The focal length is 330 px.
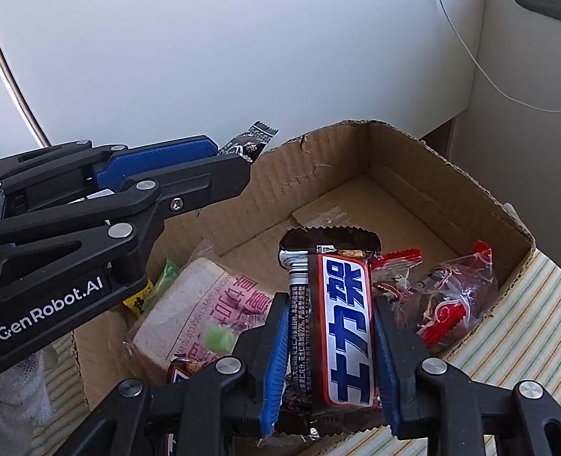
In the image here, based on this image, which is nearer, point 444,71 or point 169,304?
point 169,304

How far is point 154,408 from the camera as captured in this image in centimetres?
7.0

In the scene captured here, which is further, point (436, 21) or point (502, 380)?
point (436, 21)

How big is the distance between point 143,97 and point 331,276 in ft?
0.694

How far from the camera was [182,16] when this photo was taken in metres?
0.204

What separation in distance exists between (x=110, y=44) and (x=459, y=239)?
0.956 ft

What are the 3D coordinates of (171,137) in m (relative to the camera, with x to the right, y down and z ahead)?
(-0.097, -0.078, 0.268)

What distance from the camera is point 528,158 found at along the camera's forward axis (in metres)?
0.450

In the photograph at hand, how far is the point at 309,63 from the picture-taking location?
0.979ft

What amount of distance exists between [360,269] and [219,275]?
0.347 feet

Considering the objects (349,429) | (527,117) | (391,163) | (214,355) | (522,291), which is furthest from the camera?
(527,117)

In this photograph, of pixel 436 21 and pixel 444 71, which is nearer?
pixel 436 21

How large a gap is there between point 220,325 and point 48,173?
11.4 cm

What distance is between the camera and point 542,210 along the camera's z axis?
18.43 inches

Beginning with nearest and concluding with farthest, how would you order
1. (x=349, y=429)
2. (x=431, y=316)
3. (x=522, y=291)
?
(x=349, y=429)
(x=431, y=316)
(x=522, y=291)

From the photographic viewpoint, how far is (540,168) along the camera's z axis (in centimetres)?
43.5

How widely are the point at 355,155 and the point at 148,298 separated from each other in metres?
0.194

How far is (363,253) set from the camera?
11.8 centimetres

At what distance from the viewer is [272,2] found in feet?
0.770

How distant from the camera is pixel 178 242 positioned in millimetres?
229

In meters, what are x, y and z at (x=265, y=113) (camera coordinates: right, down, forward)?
(-0.016, -0.113, 0.309)

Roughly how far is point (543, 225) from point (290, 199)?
0.538m

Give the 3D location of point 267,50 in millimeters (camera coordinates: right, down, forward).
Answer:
(-16, -159, 265)
